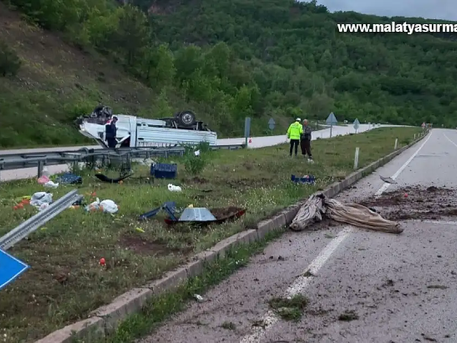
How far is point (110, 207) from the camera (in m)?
8.273
